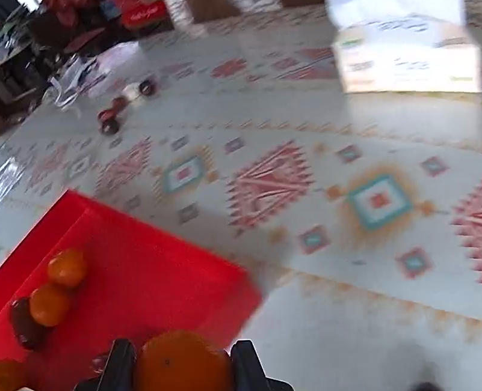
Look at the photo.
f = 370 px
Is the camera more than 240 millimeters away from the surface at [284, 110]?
yes
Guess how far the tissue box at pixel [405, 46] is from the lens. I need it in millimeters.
296 millimeters
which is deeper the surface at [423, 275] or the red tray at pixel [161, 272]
the red tray at pixel [161, 272]
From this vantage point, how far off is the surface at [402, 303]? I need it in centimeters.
19.7 centimeters
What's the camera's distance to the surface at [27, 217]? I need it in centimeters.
42.0 centimeters
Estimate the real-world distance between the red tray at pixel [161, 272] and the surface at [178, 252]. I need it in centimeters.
2.7 centimeters
